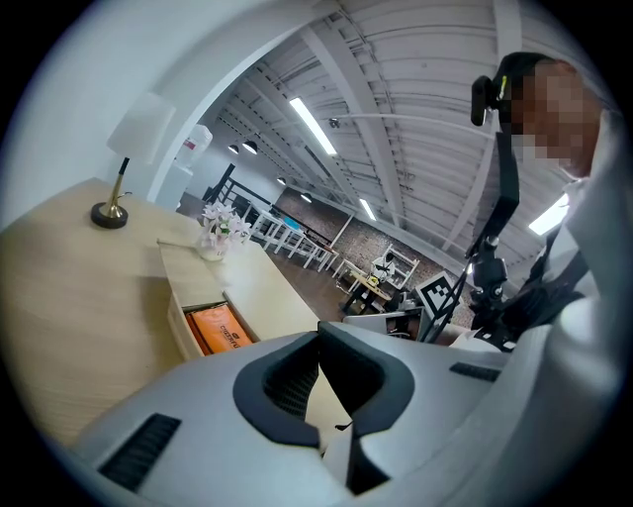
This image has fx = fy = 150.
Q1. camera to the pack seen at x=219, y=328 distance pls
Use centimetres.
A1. 20.9 cm

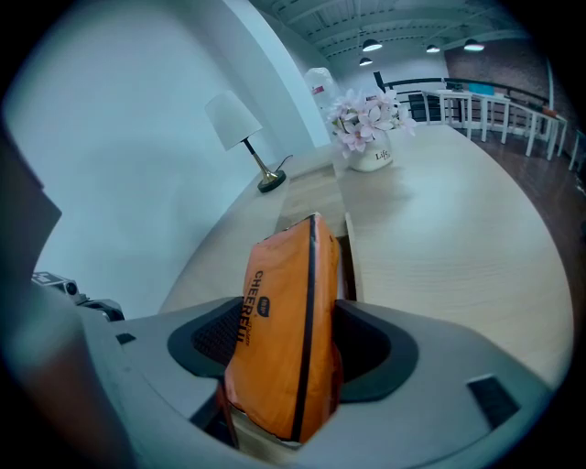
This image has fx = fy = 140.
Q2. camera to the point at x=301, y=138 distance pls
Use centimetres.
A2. 89.3 cm

